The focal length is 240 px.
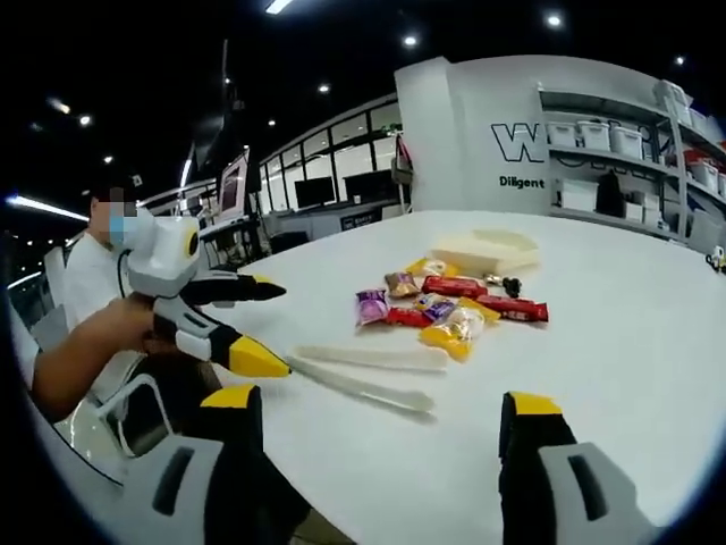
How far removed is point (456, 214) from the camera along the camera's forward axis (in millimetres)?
992

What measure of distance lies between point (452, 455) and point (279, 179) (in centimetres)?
601.6

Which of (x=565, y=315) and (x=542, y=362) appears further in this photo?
(x=565, y=315)

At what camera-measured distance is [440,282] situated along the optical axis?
0.986ft

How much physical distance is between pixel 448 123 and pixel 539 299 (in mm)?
2647

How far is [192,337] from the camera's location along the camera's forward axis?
0.140 metres

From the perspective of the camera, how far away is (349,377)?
177mm

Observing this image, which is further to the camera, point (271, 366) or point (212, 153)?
point (212, 153)

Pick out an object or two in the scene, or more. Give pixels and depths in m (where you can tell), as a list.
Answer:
- person (84,285)
- snacks (448,305): 0.253 m
- container (488,249)

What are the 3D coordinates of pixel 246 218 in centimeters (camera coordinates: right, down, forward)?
(-43.9, -22.7, 70.6)

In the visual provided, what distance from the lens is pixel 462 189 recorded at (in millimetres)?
2355

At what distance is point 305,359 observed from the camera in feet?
0.694

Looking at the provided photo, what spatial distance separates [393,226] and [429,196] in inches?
79.65

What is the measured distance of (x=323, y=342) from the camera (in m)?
0.236

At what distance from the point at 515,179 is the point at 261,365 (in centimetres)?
281.1

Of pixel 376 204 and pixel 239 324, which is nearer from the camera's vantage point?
pixel 239 324

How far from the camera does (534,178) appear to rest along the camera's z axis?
1.970m

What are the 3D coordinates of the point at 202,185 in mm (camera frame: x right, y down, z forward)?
(-3910, -2249, 3998)
